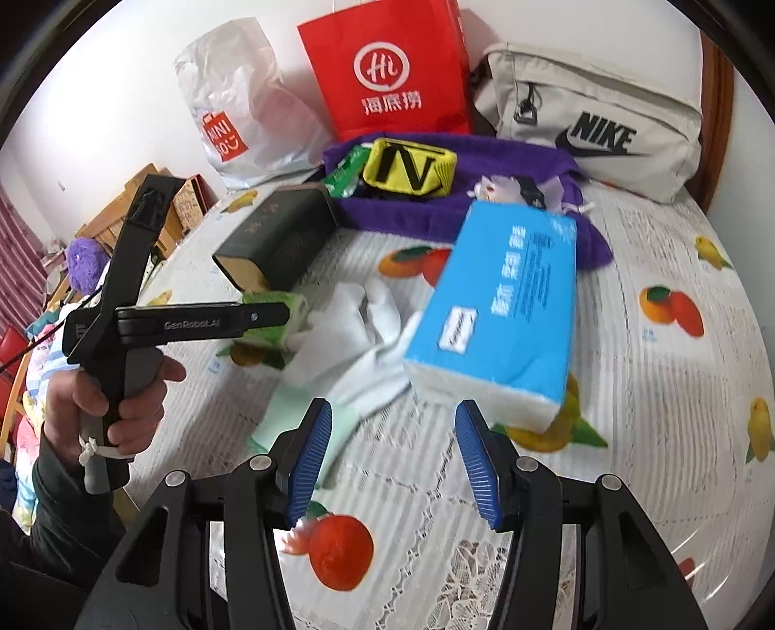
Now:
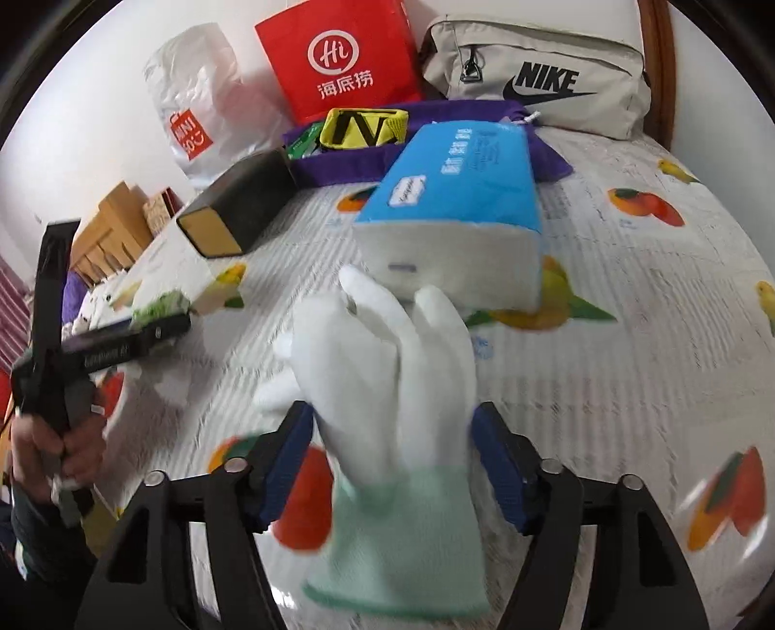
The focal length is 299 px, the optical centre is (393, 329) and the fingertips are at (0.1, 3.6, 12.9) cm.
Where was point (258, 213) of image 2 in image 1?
[296, 259]
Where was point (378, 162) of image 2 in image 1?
[424, 224]
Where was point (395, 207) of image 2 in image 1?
[444, 350]
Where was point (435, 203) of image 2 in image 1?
[480, 360]
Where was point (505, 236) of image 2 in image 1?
[532, 400]
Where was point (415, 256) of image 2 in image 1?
[454, 389]
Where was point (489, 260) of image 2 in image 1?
[515, 406]
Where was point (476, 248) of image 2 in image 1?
[507, 399]
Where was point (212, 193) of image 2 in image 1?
[251, 241]
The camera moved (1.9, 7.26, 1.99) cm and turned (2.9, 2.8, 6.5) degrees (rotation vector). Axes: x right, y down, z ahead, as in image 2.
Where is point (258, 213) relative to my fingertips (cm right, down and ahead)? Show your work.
Same point in image 1: (296, 259)
Lens distortion: too large to triangulate
Depth ≈ 25.8 cm
Right of the camera ≈ -13.4 cm
Down from the camera ≈ -11.5 cm
From the fingertips = (right, down, depth) - fingertips = (-13.4, -11.5, 25.8) - (0.1, 3.6, 12.9) = (-13.5, -15.1, 12.9) cm
Would the fingertips close on that exact spot? no
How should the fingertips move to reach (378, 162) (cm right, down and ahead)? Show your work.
Same point in image 1: (424, 224)
Lens distortion: too large to triangulate
Depth ≈ 25.8 cm
Right of the camera ≈ -1.5 cm
Down from the camera ≈ -16.2 cm
From the fingertips = (right, down, depth) - fingertips = (-1.5, -16.2, 25.8) - (0.1, 3.6, 12.9) = (-1.6, -19.8, 12.9) cm
Would the fingertips close on that exact spot? no
